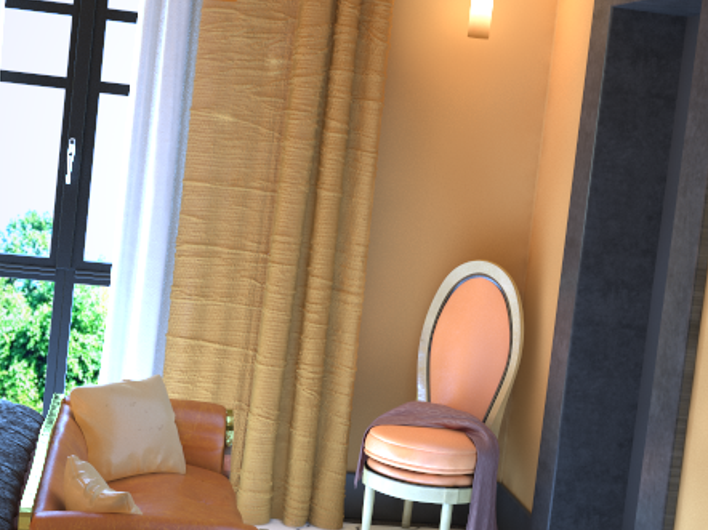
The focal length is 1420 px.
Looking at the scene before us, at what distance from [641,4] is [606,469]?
1.71 metres

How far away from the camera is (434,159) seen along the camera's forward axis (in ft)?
19.2

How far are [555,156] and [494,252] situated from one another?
0.50 metres

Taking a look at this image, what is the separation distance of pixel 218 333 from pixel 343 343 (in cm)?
50

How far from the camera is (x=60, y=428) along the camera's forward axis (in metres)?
4.41

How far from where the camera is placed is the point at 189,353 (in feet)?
18.6

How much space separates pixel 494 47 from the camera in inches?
230

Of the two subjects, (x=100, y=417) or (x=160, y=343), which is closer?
(x=100, y=417)

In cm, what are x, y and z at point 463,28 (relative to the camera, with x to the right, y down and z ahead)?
(45, -98, 582)

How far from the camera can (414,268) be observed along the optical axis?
5905 millimetres

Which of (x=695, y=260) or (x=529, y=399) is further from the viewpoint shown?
(x=529, y=399)

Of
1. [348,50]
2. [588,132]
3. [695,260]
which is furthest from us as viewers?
[348,50]

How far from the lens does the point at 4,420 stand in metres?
4.48

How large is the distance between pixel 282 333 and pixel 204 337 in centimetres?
32

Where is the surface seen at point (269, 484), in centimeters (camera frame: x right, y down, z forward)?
(-34, 88, 570)

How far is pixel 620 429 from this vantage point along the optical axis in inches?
207

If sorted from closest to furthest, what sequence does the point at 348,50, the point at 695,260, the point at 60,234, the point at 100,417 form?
the point at 695,260 → the point at 100,417 → the point at 348,50 → the point at 60,234

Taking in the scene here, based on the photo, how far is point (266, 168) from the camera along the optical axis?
5.63m

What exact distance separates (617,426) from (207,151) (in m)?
1.90

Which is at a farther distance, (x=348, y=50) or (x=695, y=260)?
(x=348, y=50)

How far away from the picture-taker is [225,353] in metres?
5.69

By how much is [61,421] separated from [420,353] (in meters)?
1.77

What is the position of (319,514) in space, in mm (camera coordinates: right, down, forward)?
(-138, 1007, 5747)
